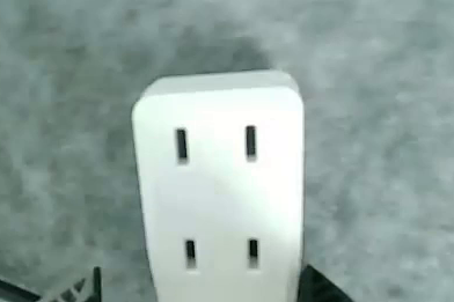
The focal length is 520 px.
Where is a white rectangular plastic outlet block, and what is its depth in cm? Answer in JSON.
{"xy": [219, 137], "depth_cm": 9.3}
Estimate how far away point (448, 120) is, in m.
0.110
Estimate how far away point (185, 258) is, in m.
0.106
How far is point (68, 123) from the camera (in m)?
0.112
